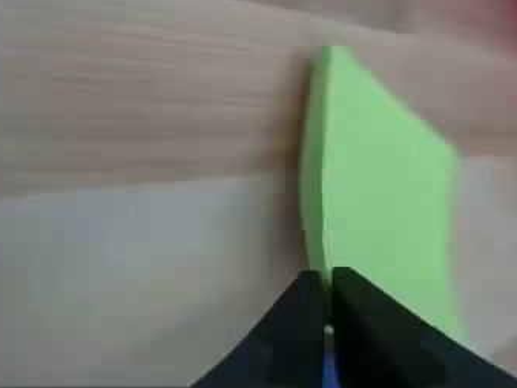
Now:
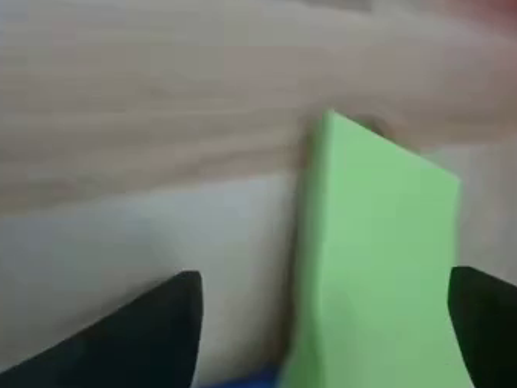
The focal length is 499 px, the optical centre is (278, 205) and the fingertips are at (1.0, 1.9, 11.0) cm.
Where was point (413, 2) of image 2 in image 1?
[442, 27]
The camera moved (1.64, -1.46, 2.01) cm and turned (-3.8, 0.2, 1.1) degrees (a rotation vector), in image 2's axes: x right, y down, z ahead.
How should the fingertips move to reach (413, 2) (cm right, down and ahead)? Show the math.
Match in image 1: (442, 27)
Lens distortion: small
With the camera's turn undone = (442, 27) rotated by (3.8, -0.2, -1.1) degrees = (441, -14)
Disparity in x = 441 - 413 = 28 px
Pixels from centre = 441 - 278 = 163 px
Depth = (focal length × move right - pixels from centre × move ahead) / disparity = (499 × 1.64 - 163 × 2.01) / 28 = (818.36 - 327.63) / 28 = 490.73 / 28 = 17.5 cm
Right of the camera = (x - centre x) × depth / focal length = (413 - 278) × 17.5 / 499 = 4.7 cm
Down from the camera = (y - centre y) × depth / focal length = (2 - 205) × 17.5 / 499 = -7.1 cm
Offset = (right, down, depth) - fingertips = (4.7, -7.1, 17.5) - (1.0, 1.9, 11.0) = (3.7, -9.0, 6.5) cm
Between the fingers? no
